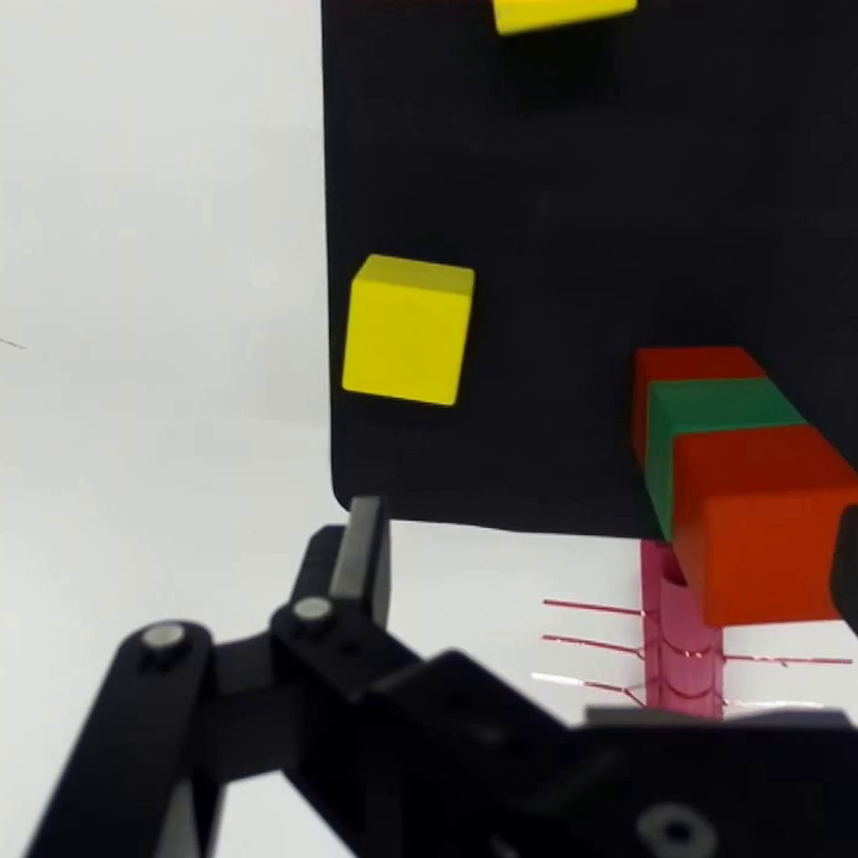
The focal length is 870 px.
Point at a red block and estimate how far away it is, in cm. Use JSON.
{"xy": [765, 484], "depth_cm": 27.3}
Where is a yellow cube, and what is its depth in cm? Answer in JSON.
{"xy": [410, 296], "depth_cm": 34.9}
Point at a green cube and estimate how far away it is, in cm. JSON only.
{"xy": [717, 403], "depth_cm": 33.3}
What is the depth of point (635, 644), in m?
0.48
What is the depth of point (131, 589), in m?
0.48
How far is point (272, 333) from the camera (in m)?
0.42
